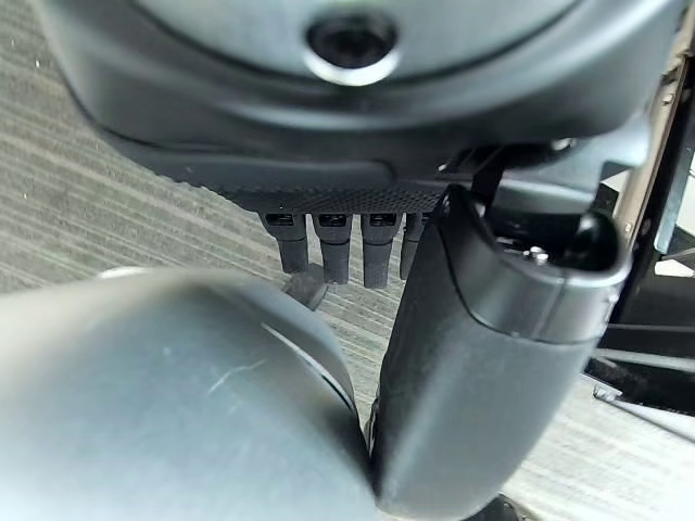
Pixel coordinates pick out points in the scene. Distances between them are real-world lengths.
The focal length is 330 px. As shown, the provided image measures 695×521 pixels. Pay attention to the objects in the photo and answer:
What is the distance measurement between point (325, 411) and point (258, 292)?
6.0cm

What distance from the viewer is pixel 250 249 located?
0.60 metres

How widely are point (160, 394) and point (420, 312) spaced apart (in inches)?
2.08

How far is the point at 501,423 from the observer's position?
0.226ft

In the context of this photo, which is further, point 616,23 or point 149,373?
point 149,373

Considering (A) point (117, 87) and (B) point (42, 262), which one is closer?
(A) point (117, 87)

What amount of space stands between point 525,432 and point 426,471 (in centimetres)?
2.6

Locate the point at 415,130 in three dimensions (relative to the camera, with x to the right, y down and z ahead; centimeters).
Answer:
(0.8, -2.2, 5.0)

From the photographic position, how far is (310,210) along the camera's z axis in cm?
10.7

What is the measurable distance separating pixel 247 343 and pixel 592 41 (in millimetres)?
86

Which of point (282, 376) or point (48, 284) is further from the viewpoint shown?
point (48, 284)

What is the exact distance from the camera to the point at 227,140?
0.174 ft

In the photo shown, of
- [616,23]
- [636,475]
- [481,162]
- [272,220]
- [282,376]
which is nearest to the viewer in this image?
[616,23]

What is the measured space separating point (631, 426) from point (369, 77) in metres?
0.99

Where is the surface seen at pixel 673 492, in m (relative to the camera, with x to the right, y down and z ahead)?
(0.719, 0.508, 0.747)

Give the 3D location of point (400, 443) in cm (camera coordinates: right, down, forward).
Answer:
(0.9, 4.1, 7.9)

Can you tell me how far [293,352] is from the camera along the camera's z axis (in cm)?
9.5

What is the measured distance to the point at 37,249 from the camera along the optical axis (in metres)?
0.55

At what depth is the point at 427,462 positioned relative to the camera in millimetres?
78

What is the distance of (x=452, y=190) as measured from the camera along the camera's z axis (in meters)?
0.06

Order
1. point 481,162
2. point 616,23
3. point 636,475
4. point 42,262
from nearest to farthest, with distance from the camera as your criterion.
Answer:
point 616,23, point 481,162, point 42,262, point 636,475

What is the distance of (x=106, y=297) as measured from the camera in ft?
0.26

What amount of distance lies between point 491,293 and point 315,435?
0.174 feet
